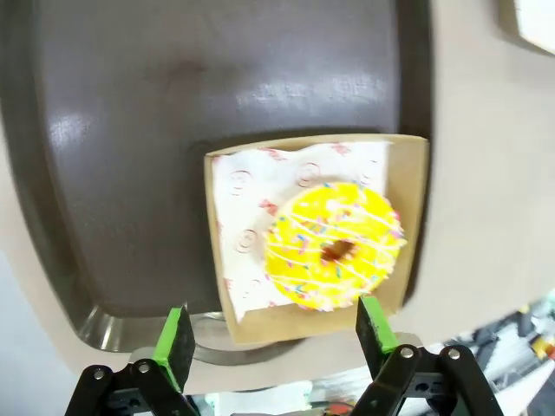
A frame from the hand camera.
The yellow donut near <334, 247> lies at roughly 8 in from the camera.
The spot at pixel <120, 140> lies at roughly 7 in from the camera.
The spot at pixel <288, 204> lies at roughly 7 in from the camera.
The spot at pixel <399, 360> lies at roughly 3 in from the camera.
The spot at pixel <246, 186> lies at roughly 7 in from the camera.
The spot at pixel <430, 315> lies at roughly 12 in from the camera.
